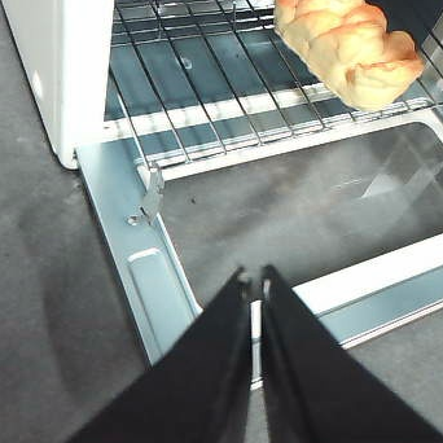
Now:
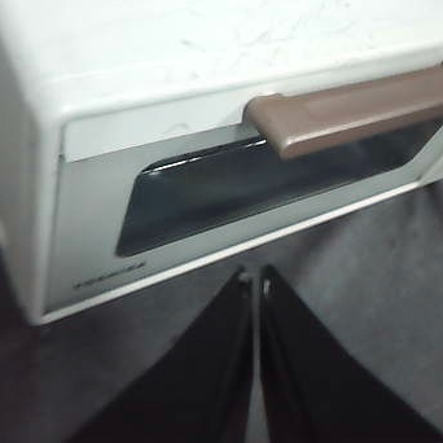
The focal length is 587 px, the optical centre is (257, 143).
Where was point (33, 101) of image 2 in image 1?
out of view
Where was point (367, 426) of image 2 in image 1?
on the gripper
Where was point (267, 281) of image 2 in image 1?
on the gripper
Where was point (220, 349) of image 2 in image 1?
on the gripper
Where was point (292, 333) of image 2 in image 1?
on the gripper
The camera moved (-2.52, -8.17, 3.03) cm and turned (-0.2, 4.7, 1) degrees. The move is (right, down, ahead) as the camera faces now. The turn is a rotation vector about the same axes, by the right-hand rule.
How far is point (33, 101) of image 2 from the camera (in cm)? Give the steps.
Same point in image 1: out of view, so can't triangulate
Depth by eye ≈ 19.4 cm
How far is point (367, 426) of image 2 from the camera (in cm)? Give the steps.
Same point in image 1: it moves with the camera, so can't triangulate
Depth by eye ≈ 6.8 cm
